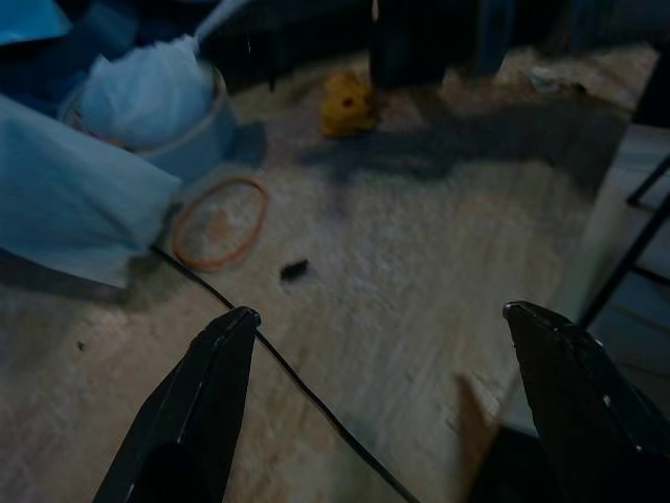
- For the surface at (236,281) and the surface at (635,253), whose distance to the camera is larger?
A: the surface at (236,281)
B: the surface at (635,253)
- B
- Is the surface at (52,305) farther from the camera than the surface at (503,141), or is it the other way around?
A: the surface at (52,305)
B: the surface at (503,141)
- B
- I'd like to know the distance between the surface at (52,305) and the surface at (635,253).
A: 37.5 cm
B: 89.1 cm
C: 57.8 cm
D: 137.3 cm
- B
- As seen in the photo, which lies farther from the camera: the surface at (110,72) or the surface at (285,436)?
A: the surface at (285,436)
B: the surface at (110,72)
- B
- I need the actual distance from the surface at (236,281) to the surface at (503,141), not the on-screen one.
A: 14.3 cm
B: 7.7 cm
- A
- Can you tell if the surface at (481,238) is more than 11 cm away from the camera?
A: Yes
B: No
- A
